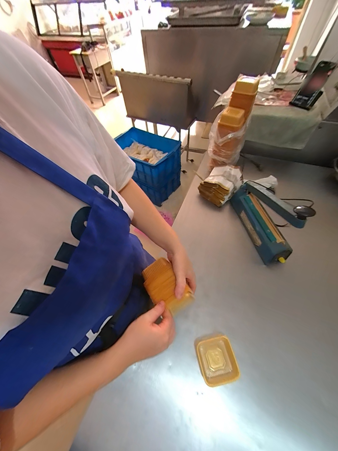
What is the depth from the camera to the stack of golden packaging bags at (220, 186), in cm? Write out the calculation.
Edges: (238, 166), (207, 200)
True size parallel to the image plane ≈ 20.4 cm
Size in pixels = sqrt((238 - 207)^2 + (200 - 166)^2) = 46 px
Focal length ≈ 170 px
Distance = focal length * true size / size in pixels = 170 * 20.4 / 46 = 75.4 cm
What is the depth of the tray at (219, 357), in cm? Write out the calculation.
Edges: (210, 335), (223, 385)
True size parallel to the image plane ≈ 13.0 cm
Size in pixels = sqrt((223 - 210)^2 + (385 - 335)^2) = 52 px
Distance = focal length * true size / size in pixels = 170 * 13.0 / 52 = 42.5 cm
